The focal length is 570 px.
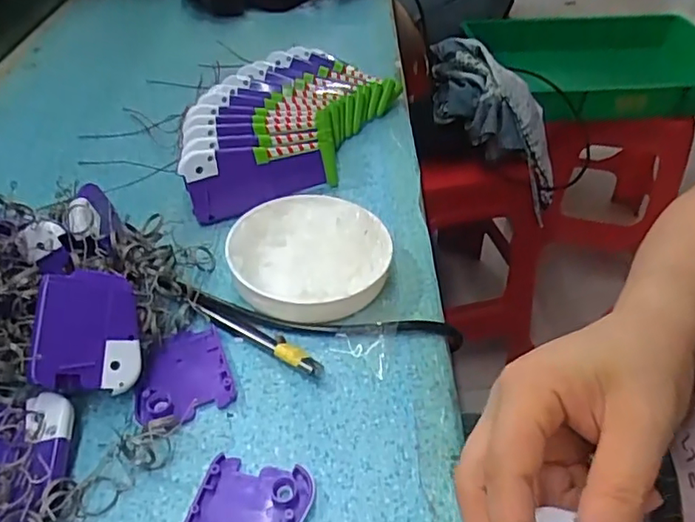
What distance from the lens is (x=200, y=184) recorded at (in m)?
0.41

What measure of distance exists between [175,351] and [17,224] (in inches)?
4.59

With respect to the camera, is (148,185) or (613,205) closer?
(148,185)

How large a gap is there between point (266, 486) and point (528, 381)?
0.455 feet

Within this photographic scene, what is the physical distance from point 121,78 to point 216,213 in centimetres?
25.6

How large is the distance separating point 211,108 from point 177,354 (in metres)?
0.21

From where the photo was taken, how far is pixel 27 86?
57.1 centimetres

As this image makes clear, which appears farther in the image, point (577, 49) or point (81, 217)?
point (577, 49)

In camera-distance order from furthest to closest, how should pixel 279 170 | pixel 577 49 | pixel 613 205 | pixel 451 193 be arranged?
1. pixel 613 205
2. pixel 577 49
3. pixel 451 193
4. pixel 279 170

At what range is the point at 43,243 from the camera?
33.5cm

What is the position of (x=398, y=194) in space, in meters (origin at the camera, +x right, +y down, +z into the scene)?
(0.042, -0.055, 0.463)

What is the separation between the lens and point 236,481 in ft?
0.94

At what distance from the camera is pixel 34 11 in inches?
31.79

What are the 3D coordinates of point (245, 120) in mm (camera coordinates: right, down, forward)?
(-81, -111, 452)

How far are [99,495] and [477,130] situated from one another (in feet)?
2.54

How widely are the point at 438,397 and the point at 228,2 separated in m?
0.60

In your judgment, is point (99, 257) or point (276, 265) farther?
point (276, 265)

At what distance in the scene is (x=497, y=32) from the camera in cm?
124.8

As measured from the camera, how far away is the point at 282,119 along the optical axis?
47.1cm

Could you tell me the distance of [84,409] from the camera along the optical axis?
0.32m

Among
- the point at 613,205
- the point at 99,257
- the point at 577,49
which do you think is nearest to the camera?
the point at 99,257

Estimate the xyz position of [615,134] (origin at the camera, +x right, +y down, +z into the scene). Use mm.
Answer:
(573, -271, 1200)

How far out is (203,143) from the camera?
0.42 meters
